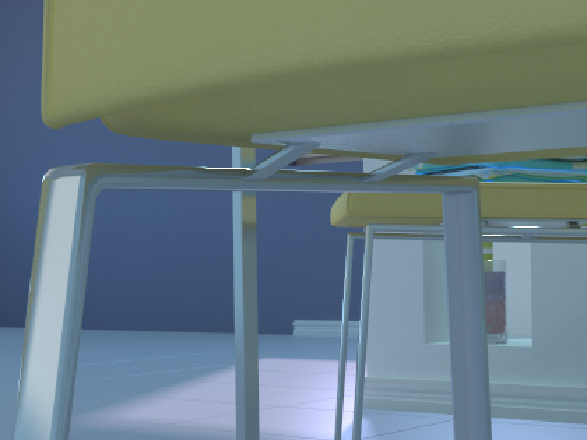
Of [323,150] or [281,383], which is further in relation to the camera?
[281,383]

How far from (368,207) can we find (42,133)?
4789 mm

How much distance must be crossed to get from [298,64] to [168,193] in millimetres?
5282

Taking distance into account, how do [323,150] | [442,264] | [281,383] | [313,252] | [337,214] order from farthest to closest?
[313,252] → [281,383] → [442,264] → [337,214] → [323,150]

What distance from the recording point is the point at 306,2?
398mm

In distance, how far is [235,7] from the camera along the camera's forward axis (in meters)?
0.42

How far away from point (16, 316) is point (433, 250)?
4202 mm

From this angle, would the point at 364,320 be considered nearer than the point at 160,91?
No

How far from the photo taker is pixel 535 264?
7.35 ft

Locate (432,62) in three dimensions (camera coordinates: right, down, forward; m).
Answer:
(0.04, -0.05, 0.41)

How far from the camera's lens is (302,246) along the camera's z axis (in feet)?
17.1

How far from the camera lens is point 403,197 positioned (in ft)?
5.15

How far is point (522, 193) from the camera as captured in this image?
1578mm

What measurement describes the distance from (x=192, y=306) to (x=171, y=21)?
5157 mm

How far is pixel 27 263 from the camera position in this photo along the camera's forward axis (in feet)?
20.3

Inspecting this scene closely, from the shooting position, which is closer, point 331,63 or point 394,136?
point 331,63

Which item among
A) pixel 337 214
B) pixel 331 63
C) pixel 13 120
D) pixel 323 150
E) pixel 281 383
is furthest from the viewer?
pixel 13 120

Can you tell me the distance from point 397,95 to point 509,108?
0.21 ft

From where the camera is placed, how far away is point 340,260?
5.10 metres

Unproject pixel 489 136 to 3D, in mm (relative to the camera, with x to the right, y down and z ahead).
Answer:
(86, -37, 557)

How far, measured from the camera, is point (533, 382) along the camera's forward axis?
88.1 inches

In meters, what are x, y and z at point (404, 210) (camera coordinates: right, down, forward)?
(0.14, -0.01, 1.57)

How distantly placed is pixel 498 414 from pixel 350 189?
1.68m
